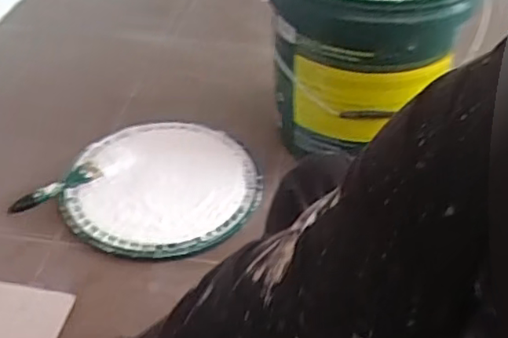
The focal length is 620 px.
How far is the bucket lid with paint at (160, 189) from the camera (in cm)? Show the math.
Edge pixels: (60, 195), (262, 194)
Real span ≈ 31.9 cm
Span in the image = √((262 − 60)² + (195 − 194)²) = 202 px
Depth = focal length × real span ÷ span in the image = 620 × 31.9 ÷ 202 = 97.9 cm
